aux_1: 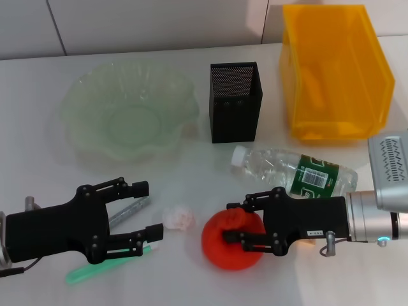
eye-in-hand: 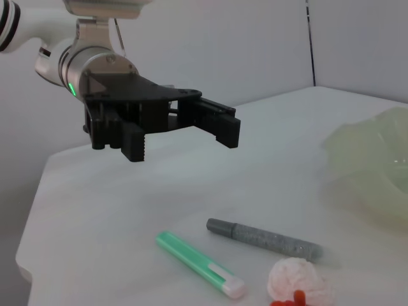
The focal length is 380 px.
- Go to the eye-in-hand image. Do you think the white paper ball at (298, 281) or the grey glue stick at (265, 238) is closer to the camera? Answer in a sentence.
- The white paper ball is closer to the camera.
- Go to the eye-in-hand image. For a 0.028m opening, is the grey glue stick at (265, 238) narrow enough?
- yes
